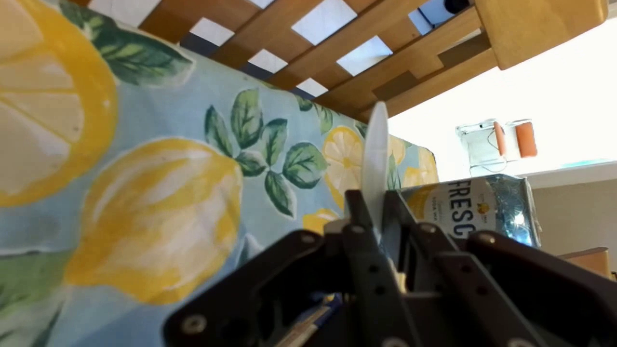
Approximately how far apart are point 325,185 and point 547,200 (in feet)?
7.45

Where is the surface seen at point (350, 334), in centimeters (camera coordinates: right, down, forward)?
(0.9, 3.8, 8.3)

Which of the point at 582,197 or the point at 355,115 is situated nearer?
the point at 355,115

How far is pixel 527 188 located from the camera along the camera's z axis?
259 millimetres

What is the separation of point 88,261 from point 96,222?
1.4cm

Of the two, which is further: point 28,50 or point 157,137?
point 157,137

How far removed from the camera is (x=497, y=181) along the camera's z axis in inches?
10.56

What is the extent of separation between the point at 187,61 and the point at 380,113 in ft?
0.33

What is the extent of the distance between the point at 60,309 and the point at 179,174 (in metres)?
0.07

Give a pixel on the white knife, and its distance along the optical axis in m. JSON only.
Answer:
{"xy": [376, 159], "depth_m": 0.160}

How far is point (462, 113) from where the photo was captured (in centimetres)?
396.1

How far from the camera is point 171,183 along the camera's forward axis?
0.16 metres

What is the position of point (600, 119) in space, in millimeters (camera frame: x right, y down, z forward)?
(2674, -504, 3258)

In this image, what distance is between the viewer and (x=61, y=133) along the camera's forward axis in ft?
0.41

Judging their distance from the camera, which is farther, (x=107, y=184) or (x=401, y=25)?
(x=401, y=25)

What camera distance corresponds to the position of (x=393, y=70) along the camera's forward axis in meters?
0.32

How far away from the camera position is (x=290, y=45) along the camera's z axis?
26.5 cm

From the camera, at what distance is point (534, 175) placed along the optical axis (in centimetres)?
213.9
